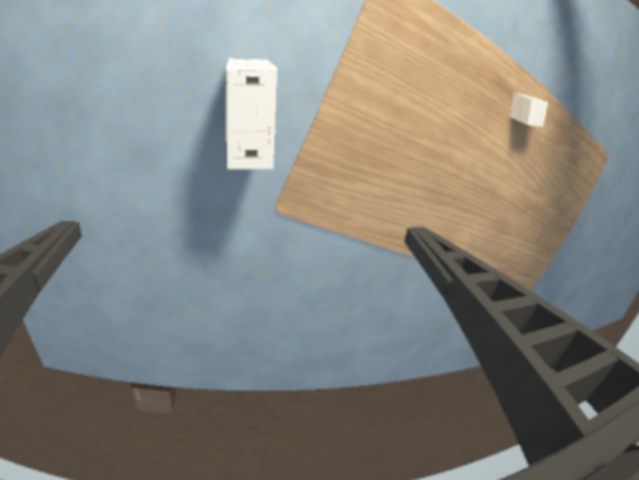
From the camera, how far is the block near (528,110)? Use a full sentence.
From where the picture was taken, the block near (528,110) is about 36.4 centimetres away.
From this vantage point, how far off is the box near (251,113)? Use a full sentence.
From the lens, the box near (251,113) is about 24.4 centimetres away.
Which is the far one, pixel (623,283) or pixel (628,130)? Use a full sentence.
Measured from the camera, the farther of pixel (623,283) and pixel (628,130) is pixel (623,283).
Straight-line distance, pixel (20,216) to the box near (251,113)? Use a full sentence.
The distance from pixel (20,216) to the box near (251,113) is 34.1 centimetres.
